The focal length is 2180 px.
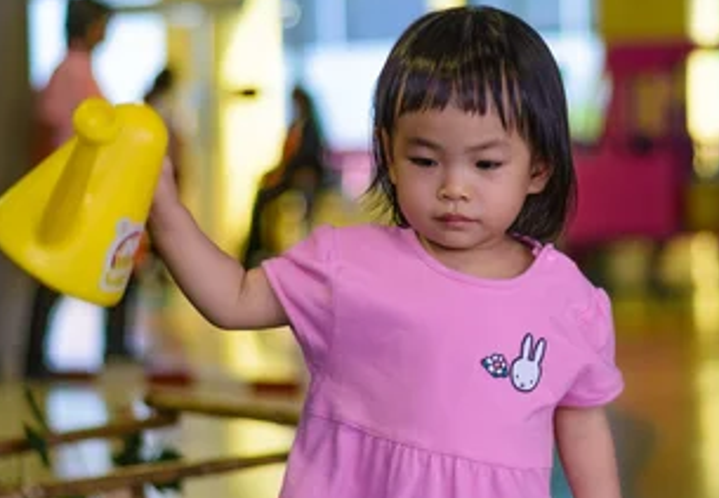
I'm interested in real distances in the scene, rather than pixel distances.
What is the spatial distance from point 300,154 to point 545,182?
30.6ft

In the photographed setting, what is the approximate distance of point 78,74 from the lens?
27.1 feet

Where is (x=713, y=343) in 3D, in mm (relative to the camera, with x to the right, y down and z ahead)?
(1710, 457, 10645)

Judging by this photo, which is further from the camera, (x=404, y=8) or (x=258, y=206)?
(x=404, y=8)

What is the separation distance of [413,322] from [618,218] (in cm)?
1119

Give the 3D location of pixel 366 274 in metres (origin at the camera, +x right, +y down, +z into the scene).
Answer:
(0.01, 0.03, 2.52)

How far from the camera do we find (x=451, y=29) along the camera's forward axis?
244 cm

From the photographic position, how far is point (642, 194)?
44.6 feet

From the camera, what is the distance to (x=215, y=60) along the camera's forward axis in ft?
65.5

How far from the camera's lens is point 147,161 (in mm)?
2322

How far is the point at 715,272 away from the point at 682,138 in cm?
318

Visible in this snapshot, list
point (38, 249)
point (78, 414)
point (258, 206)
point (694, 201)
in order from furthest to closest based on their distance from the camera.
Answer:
1. point (694, 201)
2. point (258, 206)
3. point (78, 414)
4. point (38, 249)

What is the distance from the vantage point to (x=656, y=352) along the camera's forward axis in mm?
10184

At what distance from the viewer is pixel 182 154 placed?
10.9m

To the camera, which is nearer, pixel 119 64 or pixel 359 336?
pixel 359 336

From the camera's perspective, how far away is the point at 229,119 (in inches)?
850

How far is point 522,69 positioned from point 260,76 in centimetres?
2040

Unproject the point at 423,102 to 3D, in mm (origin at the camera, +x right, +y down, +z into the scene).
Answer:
(70, -161, 2410)

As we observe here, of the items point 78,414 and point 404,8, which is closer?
point 78,414

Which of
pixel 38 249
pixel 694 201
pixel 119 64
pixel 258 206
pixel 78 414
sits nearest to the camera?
pixel 38 249

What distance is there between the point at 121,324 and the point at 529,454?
722cm

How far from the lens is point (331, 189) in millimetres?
21748

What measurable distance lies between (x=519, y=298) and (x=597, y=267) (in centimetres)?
1189
